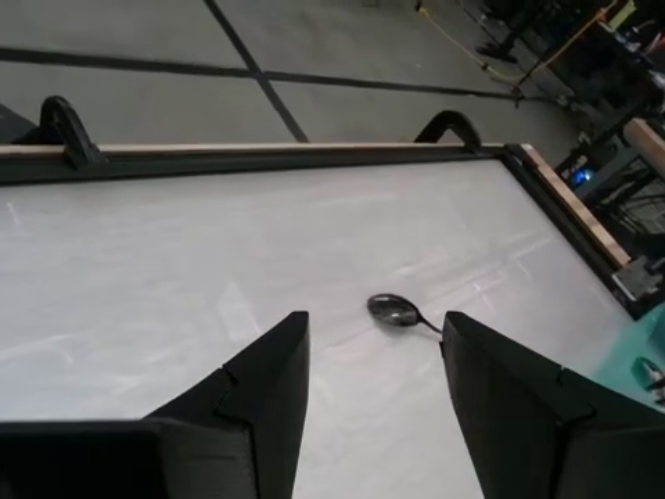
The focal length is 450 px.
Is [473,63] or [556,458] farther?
[473,63]

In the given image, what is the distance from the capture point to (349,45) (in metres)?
3.004

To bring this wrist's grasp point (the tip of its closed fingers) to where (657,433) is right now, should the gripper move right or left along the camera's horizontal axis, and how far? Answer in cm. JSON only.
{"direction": "right", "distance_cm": 2.2}

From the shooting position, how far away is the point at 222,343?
34.5cm

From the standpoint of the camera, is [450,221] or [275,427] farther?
[450,221]

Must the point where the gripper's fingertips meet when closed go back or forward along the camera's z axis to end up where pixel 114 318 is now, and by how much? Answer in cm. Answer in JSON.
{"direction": "forward", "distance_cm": 20.7}

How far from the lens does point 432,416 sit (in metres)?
0.400

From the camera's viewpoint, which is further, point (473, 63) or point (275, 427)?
point (473, 63)

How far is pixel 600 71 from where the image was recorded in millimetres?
3833

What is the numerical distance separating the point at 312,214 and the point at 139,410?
0.264 metres

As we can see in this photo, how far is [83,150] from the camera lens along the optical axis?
0.360 meters

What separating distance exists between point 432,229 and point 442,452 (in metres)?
0.287

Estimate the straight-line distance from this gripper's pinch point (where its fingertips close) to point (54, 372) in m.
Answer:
0.256

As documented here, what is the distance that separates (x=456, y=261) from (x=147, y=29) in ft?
6.694

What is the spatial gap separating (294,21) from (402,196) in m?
2.623

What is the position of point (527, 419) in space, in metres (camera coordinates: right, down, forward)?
(0.030, 0.026, 0.067)

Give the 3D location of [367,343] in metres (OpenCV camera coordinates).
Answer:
(0.033, 0.087, 0.416)

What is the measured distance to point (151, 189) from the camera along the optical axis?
15.78 inches

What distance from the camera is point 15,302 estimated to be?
0.292 meters

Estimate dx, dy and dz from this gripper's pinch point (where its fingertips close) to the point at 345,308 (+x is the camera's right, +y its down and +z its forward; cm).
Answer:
(0.2, 3.6, 32.0)

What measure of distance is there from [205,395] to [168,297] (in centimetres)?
30.1

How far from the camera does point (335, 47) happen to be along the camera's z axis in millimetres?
2877

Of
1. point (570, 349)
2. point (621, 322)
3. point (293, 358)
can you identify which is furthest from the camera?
point (621, 322)

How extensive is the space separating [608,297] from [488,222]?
0.809 ft

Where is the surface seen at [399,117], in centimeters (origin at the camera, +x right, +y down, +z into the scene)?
(40.4, -79.3, 269.7)

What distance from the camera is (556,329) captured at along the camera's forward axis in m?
0.586

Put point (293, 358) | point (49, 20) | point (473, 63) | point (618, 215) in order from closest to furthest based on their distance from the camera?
point (293, 358) < point (49, 20) < point (618, 215) < point (473, 63)
